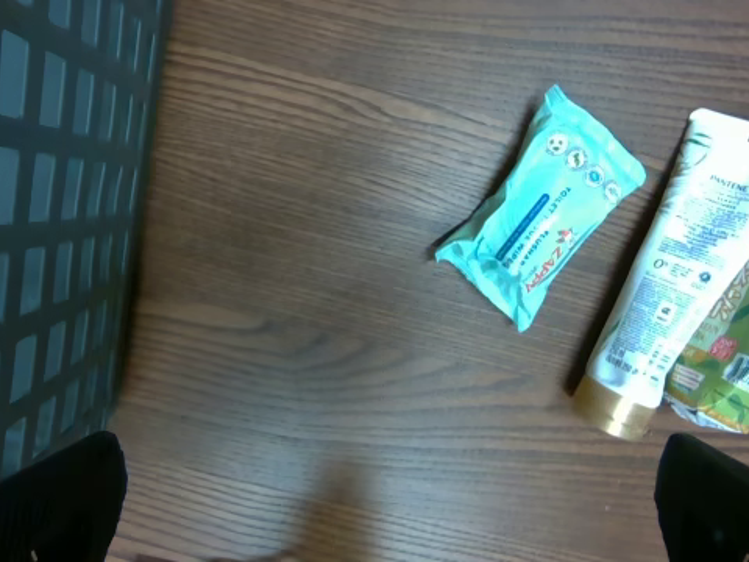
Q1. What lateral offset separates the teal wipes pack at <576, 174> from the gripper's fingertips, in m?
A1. right: 0.12 m

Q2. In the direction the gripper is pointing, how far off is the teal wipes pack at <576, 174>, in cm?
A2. 23 cm

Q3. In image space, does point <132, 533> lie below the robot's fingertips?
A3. yes

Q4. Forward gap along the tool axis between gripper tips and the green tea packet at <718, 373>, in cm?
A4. 18 cm

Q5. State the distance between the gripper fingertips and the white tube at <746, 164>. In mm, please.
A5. 327 mm

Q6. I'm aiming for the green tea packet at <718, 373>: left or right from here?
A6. right

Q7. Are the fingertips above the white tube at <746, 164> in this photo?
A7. no

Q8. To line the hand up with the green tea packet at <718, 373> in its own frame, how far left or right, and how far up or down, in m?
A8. right: 0.20 m, down: 0.11 m

